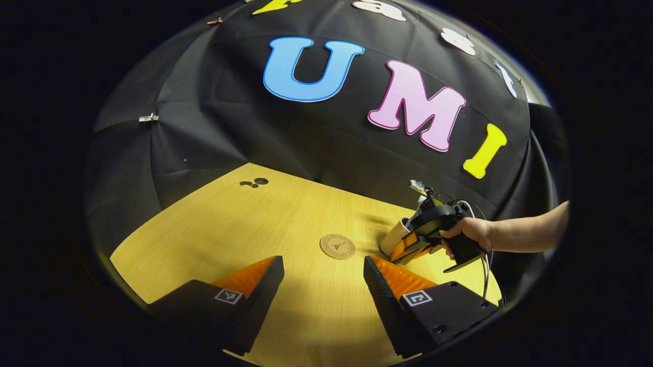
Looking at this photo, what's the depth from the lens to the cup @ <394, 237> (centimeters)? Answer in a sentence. The distance between the camera and the cup @ <394, 237> comes out to 35.2 centimetres.
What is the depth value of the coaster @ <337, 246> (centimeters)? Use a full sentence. The camera sees the coaster @ <337, 246> at a depth of 35.8 centimetres.
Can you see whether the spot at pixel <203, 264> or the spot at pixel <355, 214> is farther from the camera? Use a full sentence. Of the two, the spot at pixel <203, 264> and the spot at pixel <355, 214>, the farther is the spot at pixel <355, 214>.
